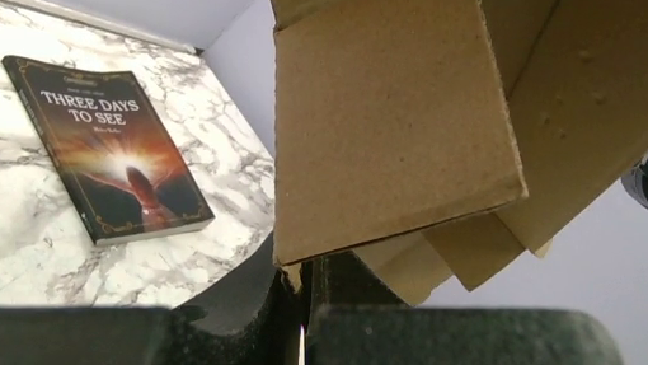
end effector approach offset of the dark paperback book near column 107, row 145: 24 cm
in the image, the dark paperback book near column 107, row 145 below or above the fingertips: Above
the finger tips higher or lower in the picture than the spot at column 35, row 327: Higher
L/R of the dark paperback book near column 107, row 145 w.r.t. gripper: Left
